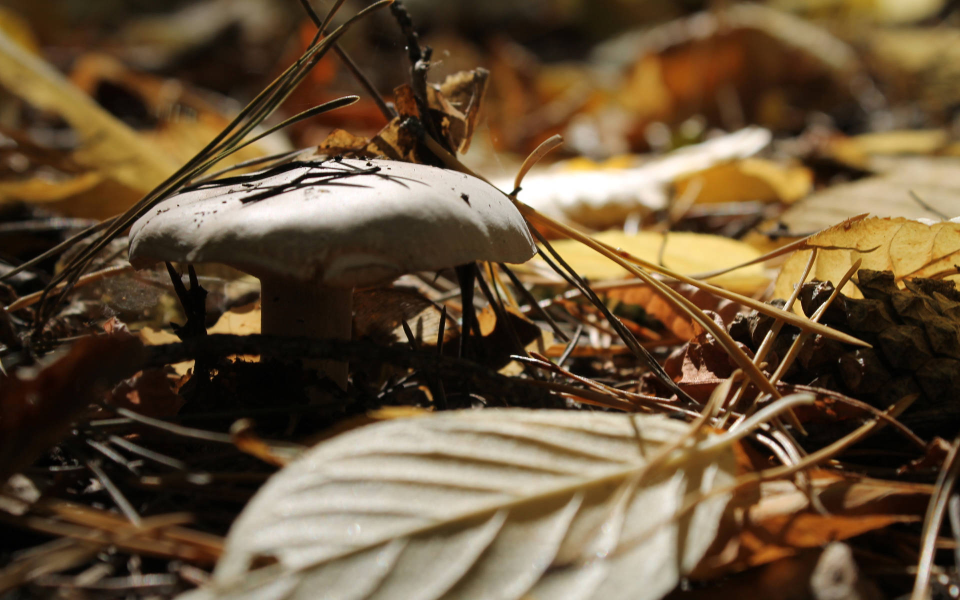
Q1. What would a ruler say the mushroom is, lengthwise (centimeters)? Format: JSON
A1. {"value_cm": 5.7}

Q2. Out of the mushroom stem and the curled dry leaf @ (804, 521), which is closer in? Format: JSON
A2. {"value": "curled dry leaf"}

